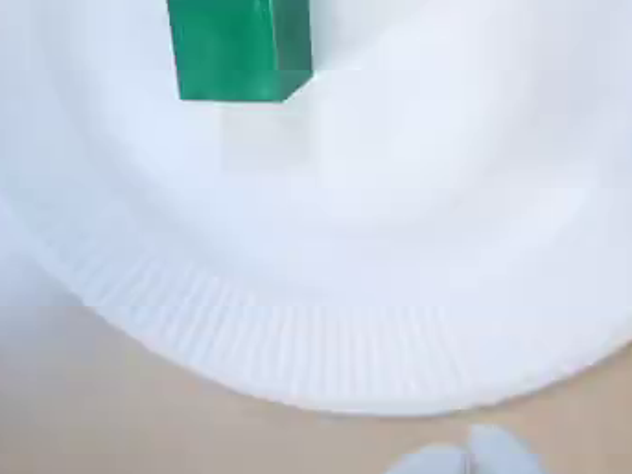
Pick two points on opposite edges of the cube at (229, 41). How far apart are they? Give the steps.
True size ≈ 3.0 cm
Endpoints: (171, 43), (309, 39)
Size in the image = √((309 - 171)² + (43 - 39)²) = 138 px
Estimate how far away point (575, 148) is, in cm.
13.5
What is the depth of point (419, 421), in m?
0.18
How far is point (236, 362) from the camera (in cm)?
17.1
